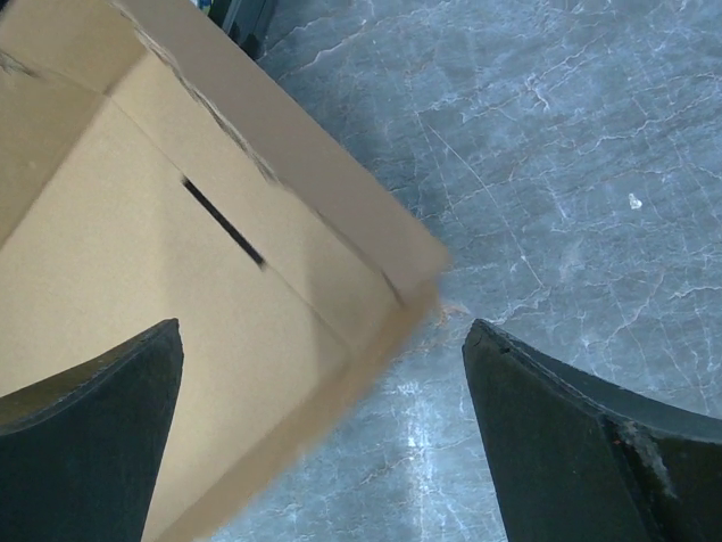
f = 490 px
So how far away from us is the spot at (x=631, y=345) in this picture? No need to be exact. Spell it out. Twenty-nine centimetres.
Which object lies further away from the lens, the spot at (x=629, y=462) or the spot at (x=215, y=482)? The spot at (x=215, y=482).
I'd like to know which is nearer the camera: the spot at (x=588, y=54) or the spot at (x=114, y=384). The spot at (x=114, y=384).
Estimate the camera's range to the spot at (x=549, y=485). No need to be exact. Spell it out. Ten centimetres.
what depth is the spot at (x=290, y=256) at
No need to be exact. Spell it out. Twenty-five centimetres.
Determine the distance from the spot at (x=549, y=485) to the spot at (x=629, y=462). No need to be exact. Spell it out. Three centimetres.
